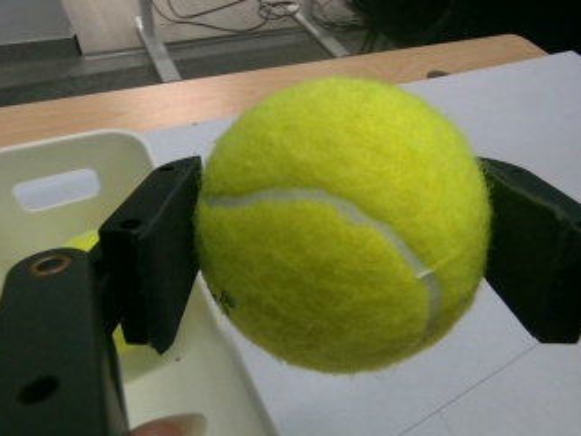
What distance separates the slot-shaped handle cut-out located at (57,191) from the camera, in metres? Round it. Roughly 0.30 m
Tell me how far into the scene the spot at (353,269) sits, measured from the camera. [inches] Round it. Roughly 3 in
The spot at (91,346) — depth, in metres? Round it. Roughly 0.06 m
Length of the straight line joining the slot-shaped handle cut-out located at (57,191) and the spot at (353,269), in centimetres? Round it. Roughly 30 cm
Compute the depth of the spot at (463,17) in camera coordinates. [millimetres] Roughly 1497 mm
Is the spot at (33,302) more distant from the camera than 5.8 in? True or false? False
